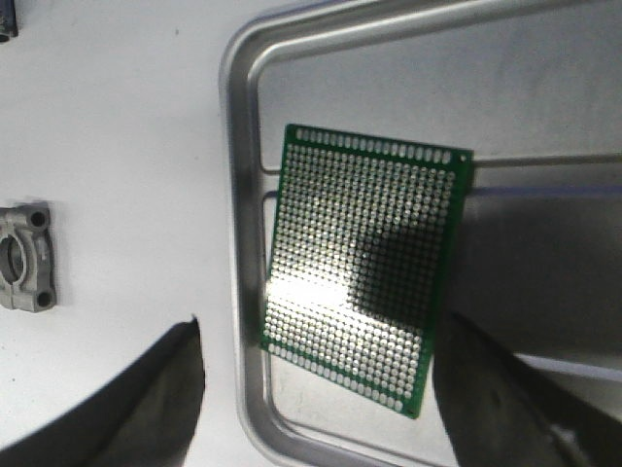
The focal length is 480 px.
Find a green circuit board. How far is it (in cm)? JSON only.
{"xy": [370, 204], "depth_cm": 14.3}
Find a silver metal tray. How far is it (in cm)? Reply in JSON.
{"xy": [515, 82], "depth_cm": 11.9}
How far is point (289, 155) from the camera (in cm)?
15.7
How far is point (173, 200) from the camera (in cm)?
19.4
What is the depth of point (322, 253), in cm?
15.4
